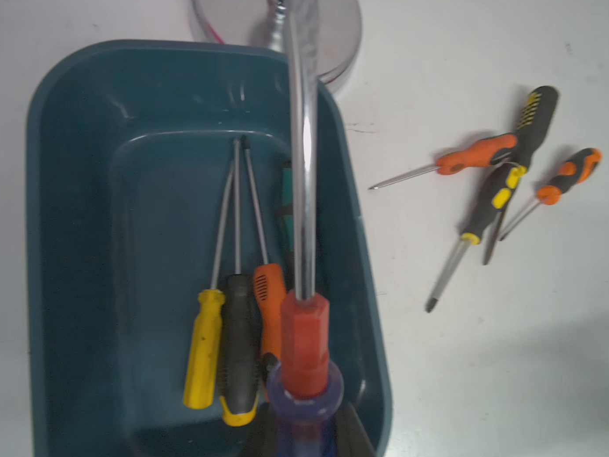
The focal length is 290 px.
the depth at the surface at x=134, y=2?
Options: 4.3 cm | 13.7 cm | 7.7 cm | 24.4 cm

24.4 cm

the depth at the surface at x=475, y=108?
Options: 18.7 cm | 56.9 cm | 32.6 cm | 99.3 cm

32.6 cm

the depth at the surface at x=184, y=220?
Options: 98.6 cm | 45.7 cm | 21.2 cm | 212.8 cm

21.2 cm

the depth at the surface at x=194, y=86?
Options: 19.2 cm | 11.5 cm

19.2 cm

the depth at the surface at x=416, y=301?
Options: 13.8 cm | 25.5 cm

25.5 cm

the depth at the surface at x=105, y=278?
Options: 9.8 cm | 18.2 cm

18.2 cm

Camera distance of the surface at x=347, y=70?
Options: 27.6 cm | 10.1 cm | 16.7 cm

27.6 cm

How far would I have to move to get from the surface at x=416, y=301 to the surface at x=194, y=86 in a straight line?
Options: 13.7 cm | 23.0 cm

23.0 cm

